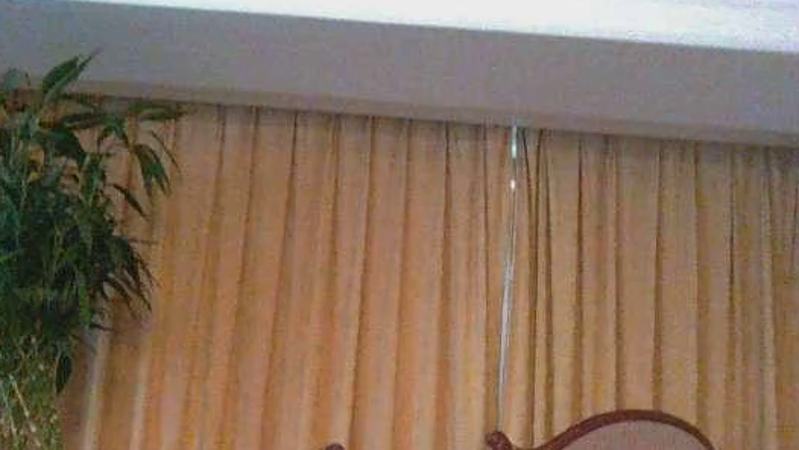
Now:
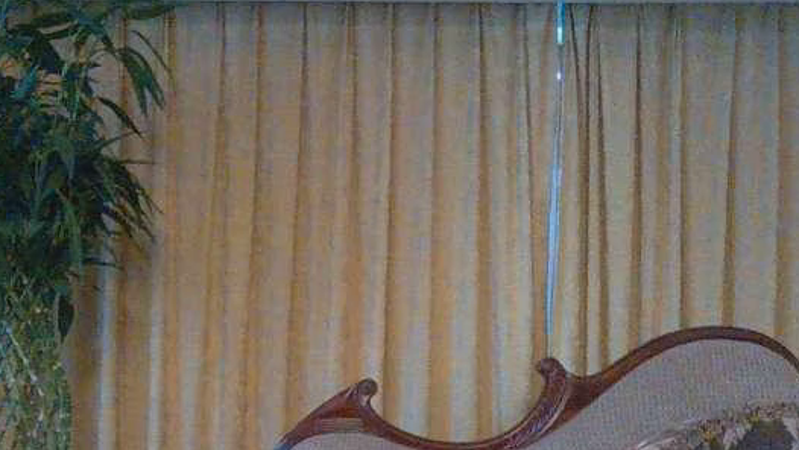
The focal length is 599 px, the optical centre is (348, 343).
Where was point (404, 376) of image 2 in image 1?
[369, 443]
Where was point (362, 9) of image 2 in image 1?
[346, 120]
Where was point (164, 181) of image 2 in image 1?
[161, 258]
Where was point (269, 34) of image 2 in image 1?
[263, 136]
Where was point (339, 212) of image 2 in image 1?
[317, 292]
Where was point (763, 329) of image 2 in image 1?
[684, 415]
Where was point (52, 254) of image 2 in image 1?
[60, 317]
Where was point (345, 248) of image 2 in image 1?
[320, 325]
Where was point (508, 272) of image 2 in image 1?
[465, 354]
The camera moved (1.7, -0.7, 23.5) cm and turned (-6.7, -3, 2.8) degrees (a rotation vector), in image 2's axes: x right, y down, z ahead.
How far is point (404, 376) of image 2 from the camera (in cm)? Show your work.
Same point in image 1: (369, 443)
Lens distortion: small
With the camera's turn undone = (369, 443) rotated by (6.7, 3, -2.8) degrees = (403, 370)
Disparity in y = 370 - 376 = -6 px, too small to triangulate
Depth ~ 232.8 cm
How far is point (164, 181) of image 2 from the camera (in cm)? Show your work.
Same point in image 1: (161, 258)
Lens distortion: small
With the camera's turn undone = (161, 258) rotated by (6.7, 3, -2.8) degrees = (185, 196)
Disparity in x = 185 - 164 = 21 px
Pixels from centre = 185 - 348 = -163 px
Depth = (focal length * move right - pixels from centre * move ahead) / disparity = (599 * 1.7 - (-163) * 23.5) / 21 = (1018.3 - (-3830.5)) / 21 = 4848.8 / 21 = 230.9 cm
